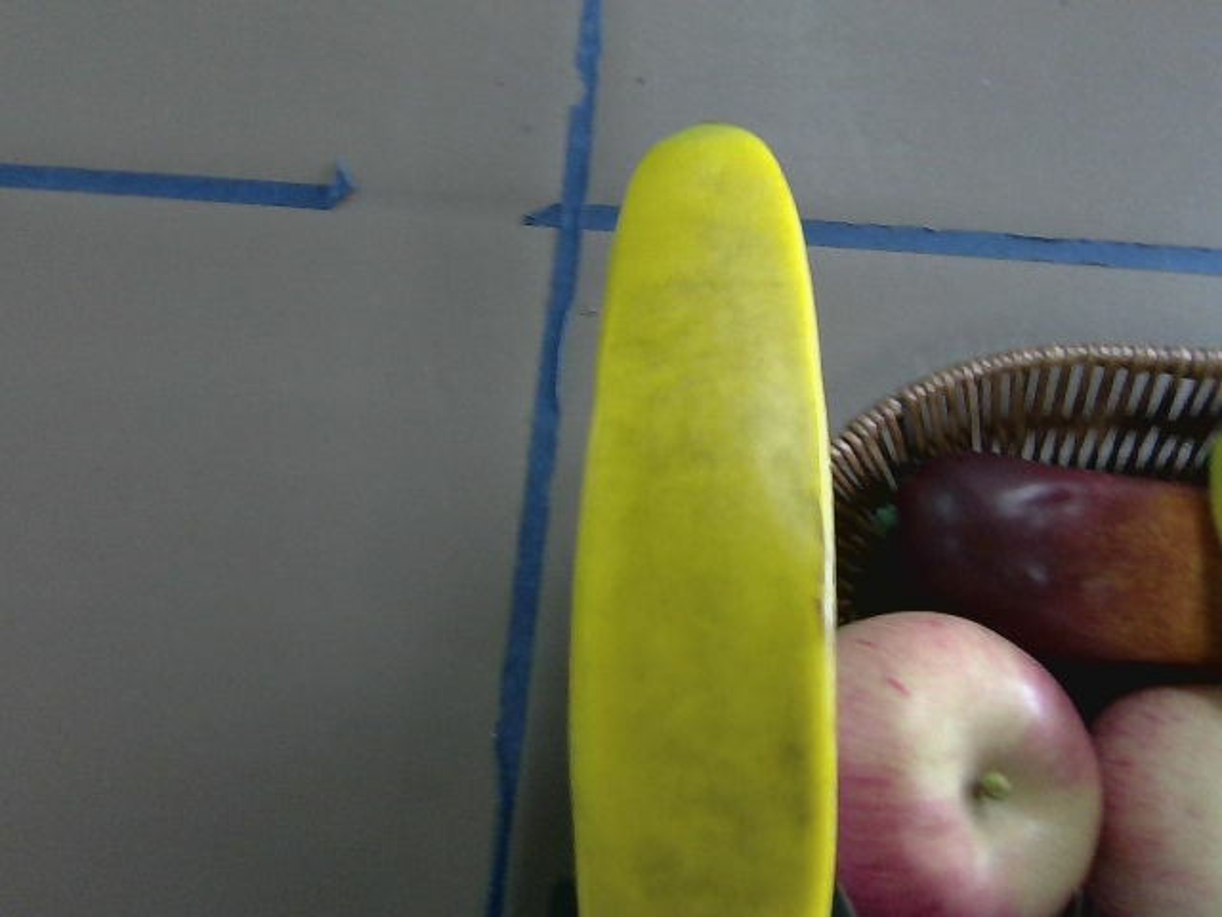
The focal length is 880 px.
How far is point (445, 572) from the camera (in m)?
0.31
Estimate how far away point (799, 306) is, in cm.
13.9
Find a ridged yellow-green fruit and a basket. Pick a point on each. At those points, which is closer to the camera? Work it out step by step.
Ridged yellow-green fruit: at (701, 677), depth ≈ 11.8 cm
Basket: at (1121, 409), depth ≈ 27.5 cm
Compare the depths: 11.8 < 27.5
Closer to the camera: ridged yellow-green fruit
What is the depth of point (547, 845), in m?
0.29
